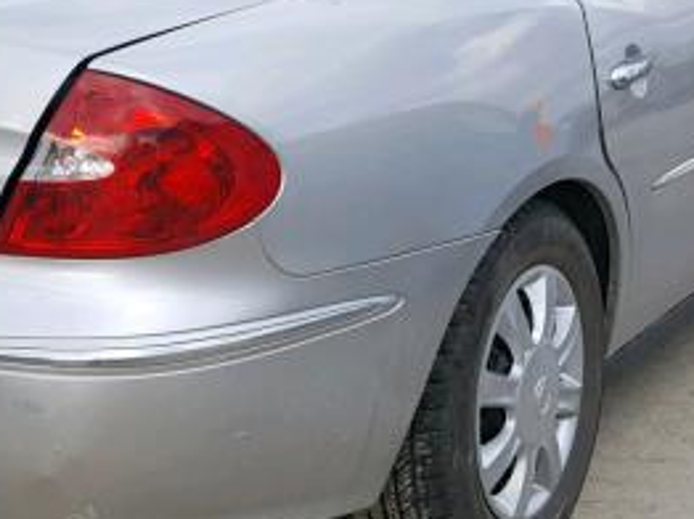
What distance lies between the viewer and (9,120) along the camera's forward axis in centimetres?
236

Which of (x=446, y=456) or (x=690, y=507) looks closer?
(x=446, y=456)

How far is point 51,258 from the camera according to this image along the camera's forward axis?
7.76 ft

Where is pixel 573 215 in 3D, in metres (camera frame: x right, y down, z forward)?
(0.44, -0.09, 3.36)

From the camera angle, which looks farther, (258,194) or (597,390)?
(597,390)

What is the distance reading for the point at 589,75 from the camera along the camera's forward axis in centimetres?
323

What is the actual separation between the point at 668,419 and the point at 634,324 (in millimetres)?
584

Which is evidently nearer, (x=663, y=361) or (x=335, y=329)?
(x=335, y=329)

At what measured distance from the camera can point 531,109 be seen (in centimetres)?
301

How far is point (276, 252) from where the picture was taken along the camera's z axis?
2.47 meters

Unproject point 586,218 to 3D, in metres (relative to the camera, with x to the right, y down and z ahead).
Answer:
(0.47, -0.08, 3.39)

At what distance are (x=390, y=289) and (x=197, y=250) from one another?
0.39 m

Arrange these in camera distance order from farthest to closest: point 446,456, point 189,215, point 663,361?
1. point 663,361
2. point 446,456
3. point 189,215

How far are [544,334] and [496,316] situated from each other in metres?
0.25

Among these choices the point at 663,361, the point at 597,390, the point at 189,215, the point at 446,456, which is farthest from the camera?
the point at 663,361

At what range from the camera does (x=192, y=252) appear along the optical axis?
7.87ft

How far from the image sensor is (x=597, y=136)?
325cm

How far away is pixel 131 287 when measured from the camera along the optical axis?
7.77 feet

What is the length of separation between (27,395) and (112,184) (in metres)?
0.32

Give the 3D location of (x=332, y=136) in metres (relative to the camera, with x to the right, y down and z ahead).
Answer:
(-0.02, -0.19, 2.55)

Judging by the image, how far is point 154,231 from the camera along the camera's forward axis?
238cm

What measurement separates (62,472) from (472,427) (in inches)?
33.8

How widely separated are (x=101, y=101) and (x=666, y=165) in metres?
1.59
